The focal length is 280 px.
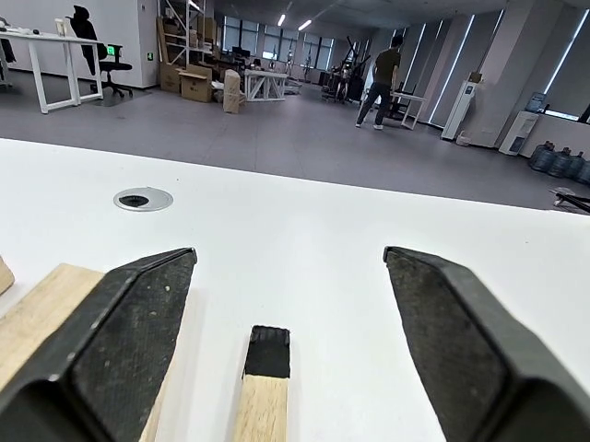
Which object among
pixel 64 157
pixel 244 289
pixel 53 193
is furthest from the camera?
pixel 64 157

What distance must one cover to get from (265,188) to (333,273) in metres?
0.186

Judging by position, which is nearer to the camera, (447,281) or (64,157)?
(447,281)

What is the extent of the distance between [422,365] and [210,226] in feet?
0.816

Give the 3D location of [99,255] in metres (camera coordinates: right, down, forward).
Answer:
(-0.156, 0.014, 0.227)

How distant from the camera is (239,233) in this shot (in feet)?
0.943

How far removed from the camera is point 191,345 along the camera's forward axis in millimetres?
174

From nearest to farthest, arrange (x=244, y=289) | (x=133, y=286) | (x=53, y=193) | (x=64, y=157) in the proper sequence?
1. (x=133, y=286)
2. (x=244, y=289)
3. (x=53, y=193)
4. (x=64, y=157)

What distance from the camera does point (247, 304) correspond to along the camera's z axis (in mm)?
210

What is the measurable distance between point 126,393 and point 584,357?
32.0 centimetres

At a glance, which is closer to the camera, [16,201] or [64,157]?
[16,201]

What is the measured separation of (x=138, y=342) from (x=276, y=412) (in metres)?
0.103

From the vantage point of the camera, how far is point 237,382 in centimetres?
15.9

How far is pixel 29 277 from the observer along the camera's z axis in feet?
0.646

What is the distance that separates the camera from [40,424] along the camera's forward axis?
0.045 meters

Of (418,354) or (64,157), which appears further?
(64,157)

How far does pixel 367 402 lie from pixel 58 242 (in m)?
0.263

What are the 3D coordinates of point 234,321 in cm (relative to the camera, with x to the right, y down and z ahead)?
(-4.0, 5.8, 19.5)

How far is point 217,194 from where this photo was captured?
0.351 m

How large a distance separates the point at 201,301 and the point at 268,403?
0.296 feet

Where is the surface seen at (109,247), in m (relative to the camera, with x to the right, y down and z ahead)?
(-0.154, 0.007, 0.237)

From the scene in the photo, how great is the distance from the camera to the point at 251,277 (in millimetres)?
235

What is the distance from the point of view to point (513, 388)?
0.047 meters
